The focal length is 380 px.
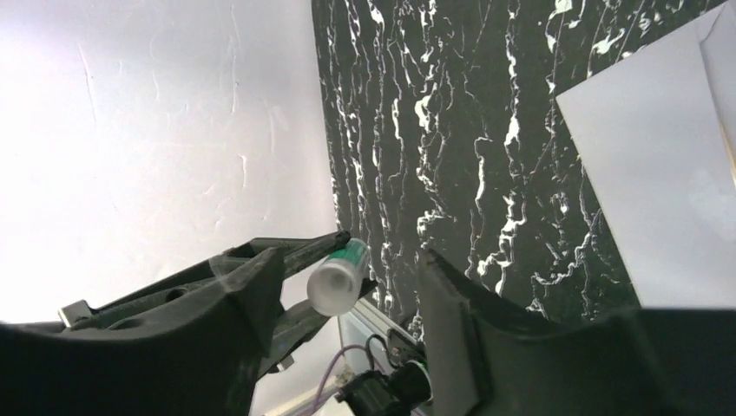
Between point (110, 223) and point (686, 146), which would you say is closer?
point (686, 146)

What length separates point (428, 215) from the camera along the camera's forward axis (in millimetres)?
490

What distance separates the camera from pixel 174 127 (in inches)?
22.75

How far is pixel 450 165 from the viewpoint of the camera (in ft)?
1.413

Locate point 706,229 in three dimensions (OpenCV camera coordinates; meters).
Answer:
(0.223, 0.011, 0.245)

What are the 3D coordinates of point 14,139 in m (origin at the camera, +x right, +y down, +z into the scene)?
(-0.458, -0.093, 0.481)

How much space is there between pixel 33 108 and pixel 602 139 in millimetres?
649

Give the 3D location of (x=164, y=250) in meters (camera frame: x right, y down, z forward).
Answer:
(-0.337, 0.065, 0.617)

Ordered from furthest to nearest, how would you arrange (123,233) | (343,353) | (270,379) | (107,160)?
1. (343,353)
2. (270,379)
3. (123,233)
4. (107,160)

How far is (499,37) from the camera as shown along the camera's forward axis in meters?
0.335

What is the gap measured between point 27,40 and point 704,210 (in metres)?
0.712

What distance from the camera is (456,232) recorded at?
45.2cm

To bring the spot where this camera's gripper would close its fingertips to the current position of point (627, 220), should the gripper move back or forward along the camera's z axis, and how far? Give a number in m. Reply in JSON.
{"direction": "forward", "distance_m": 0.136}

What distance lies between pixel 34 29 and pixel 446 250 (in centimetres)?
58.4

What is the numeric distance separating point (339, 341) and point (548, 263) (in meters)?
0.638

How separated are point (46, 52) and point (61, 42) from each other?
0.069ft

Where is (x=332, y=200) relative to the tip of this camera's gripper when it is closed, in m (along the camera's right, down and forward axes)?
(-0.060, -0.039, 0.570)

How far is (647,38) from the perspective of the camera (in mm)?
245

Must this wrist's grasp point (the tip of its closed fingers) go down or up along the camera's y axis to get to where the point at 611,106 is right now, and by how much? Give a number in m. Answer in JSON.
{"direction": "up", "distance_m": 0.095}

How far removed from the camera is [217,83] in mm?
593

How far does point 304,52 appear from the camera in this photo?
649 mm

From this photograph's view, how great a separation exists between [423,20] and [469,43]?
0.071m

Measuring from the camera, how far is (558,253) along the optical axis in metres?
0.344

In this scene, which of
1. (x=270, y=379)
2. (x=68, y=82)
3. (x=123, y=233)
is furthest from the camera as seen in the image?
(x=270, y=379)

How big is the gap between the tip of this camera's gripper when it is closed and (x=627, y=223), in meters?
0.247

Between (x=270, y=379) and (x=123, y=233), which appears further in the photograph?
(x=270, y=379)

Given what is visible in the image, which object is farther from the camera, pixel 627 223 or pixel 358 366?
pixel 358 366
